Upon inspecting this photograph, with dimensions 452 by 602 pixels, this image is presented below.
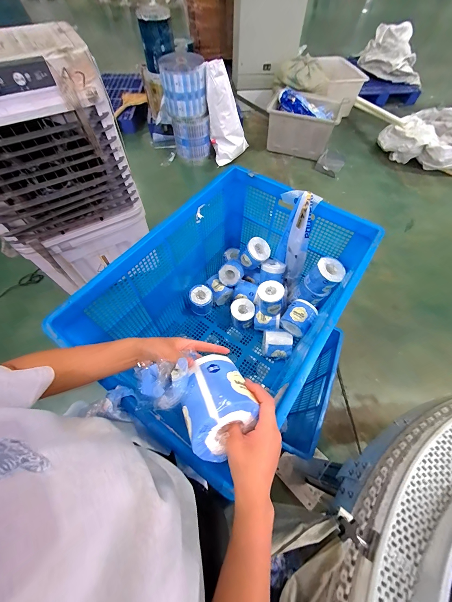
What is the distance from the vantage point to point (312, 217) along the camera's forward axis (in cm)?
81.9

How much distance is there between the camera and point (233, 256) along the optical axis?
45.62 inches

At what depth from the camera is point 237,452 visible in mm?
311

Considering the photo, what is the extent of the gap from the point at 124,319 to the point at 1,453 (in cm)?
58.8

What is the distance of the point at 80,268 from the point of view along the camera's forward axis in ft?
4.850

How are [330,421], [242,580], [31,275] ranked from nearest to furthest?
[242,580]
[330,421]
[31,275]

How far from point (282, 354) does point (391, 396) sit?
3.291 ft

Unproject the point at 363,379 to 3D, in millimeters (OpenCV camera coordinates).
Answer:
(905, 519, 1585)

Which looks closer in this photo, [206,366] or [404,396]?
[206,366]

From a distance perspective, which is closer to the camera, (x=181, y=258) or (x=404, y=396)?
(x=181, y=258)

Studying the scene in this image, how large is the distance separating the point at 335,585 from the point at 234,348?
718 millimetres

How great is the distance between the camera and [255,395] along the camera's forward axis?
0.334m

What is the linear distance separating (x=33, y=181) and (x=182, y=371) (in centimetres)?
117.8

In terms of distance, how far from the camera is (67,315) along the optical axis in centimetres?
59.1

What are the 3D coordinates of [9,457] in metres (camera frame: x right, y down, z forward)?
(-0.193, 0.140, 0.214)

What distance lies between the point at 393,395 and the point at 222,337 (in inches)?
46.23

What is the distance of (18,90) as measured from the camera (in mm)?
811

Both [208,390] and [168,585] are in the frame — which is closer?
[168,585]

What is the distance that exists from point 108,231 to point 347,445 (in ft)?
5.872

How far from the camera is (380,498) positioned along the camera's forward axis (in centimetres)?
56.8

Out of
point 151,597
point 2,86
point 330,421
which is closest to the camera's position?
point 151,597

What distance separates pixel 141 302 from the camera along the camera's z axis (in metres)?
0.820

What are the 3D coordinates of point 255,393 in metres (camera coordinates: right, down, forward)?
(0.041, 0.129, 0.336)
